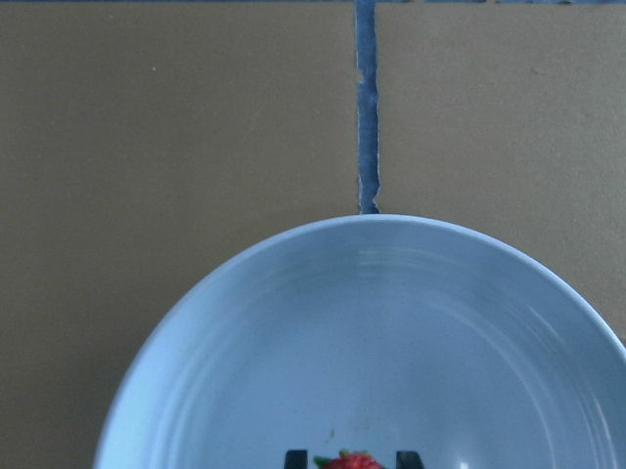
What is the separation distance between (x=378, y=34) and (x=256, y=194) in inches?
3.83

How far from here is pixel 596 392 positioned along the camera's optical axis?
0.548 ft

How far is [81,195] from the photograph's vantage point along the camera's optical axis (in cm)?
20.1

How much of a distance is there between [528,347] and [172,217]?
0.158 metres

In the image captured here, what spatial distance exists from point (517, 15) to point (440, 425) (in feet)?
0.633

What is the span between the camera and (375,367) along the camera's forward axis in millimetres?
184

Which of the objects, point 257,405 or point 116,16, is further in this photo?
point 116,16

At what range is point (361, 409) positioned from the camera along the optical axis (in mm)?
181

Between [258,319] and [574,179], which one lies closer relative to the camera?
[258,319]

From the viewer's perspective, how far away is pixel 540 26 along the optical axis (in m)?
0.218

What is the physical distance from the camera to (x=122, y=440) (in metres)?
0.156

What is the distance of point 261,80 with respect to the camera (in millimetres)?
212

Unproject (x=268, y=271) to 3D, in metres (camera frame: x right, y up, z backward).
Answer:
(-0.018, -0.015, -0.175)

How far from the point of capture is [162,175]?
8.00 inches

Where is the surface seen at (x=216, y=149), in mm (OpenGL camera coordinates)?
(-44, 38, -205)

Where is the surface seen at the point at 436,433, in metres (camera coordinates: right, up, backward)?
(0.049, -0.080, -0.180)

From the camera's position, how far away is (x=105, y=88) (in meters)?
0.210

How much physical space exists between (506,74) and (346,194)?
0.096m

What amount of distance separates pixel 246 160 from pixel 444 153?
0.090 m

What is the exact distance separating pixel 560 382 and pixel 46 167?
0.235 metres

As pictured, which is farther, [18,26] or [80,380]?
[18,26]
